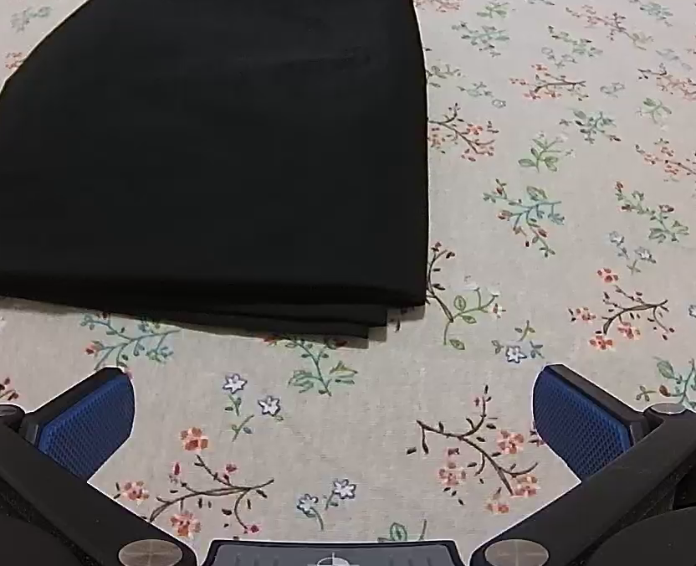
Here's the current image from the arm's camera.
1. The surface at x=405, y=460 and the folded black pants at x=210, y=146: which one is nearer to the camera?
That would be the surface at x=405, y=460.
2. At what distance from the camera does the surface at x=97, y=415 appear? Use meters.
0.112 m.
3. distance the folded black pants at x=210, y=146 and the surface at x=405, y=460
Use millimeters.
The distance is about 183 mm.
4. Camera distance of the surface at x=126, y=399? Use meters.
0.125 m or so.
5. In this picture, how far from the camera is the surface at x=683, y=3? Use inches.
It's 20.3 in away.
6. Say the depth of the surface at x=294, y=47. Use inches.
The depth is 14.0 in.
